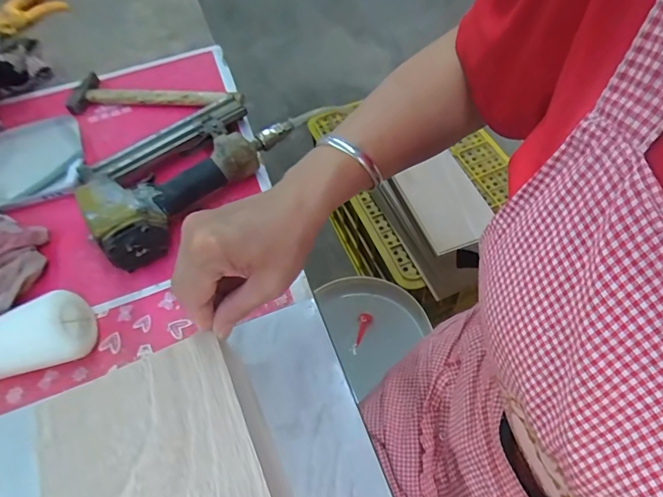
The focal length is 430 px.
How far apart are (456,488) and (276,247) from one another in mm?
266

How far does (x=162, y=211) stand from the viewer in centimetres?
48.3

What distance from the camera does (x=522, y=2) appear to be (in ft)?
0.806

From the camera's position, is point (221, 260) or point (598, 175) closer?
point (598, 175)

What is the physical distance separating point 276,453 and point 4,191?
0.519 m

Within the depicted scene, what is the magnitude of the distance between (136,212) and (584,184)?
414 mm

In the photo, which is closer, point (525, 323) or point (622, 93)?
point (622, 93)

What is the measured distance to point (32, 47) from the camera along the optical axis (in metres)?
0.757

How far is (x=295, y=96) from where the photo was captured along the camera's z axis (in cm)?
177.0

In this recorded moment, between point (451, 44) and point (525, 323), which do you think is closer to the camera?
point (525, 323)

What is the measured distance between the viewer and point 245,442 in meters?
0.281

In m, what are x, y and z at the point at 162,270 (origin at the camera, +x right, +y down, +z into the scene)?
(-0.181, 0.025, 0.487)

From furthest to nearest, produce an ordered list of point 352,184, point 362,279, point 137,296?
point 362,279
point 137,296
point 352,184

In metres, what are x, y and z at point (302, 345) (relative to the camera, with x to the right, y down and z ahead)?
(-0.026, 0.092, 0.411)

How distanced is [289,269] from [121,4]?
29.32 inches

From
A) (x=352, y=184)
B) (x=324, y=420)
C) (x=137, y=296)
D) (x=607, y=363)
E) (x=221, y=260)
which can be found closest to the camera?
(x=607, y=363)

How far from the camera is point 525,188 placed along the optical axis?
0.715 feet

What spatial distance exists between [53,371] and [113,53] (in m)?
0.540

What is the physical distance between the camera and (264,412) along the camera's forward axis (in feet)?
1.230

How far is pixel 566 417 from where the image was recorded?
180 millimetres

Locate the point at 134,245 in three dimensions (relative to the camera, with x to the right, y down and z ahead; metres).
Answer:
(-0.197, -0.002, 0.459)

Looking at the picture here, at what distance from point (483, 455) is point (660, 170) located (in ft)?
0.924

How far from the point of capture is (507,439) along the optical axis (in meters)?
0.329
